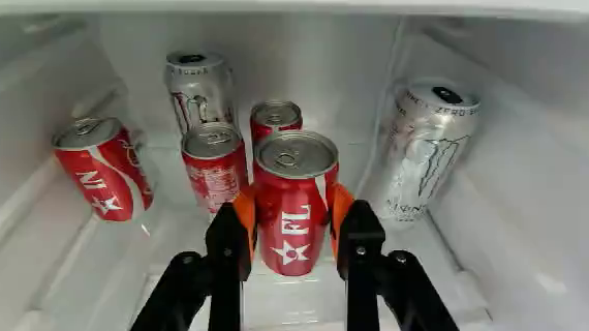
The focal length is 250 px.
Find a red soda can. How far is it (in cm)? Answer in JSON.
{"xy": [295, 167], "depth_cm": 13.7}
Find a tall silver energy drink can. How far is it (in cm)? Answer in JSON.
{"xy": [434, 122], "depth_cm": 18.7}
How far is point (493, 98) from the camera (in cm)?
19.9
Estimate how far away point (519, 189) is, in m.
0.182
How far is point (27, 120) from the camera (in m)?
0.200
